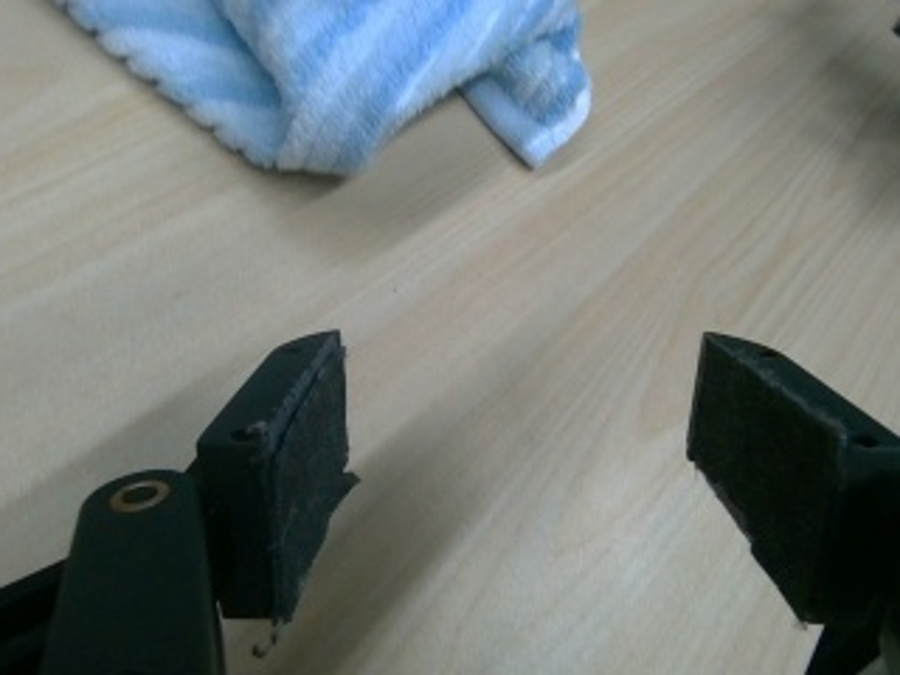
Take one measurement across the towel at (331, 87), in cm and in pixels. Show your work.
Actual size: about 12.3 cm
Opposite edges: (158, 87), (589, 87)
Size in pixels = 589 - 158 = 431 px
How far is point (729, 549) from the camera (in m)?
0.162
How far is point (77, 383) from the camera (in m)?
0.123
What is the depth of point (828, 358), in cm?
20.8
